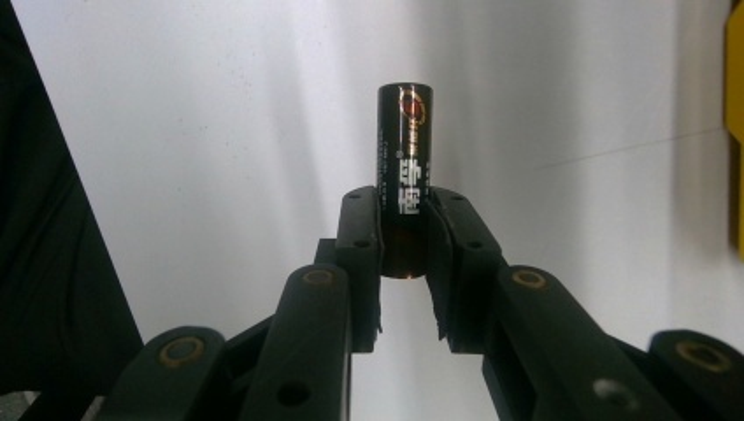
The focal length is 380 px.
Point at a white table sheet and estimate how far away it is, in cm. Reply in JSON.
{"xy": [218, 132], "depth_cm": 17.3}
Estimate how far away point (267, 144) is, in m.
0.176
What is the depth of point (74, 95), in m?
0.165
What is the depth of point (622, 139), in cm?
18.6
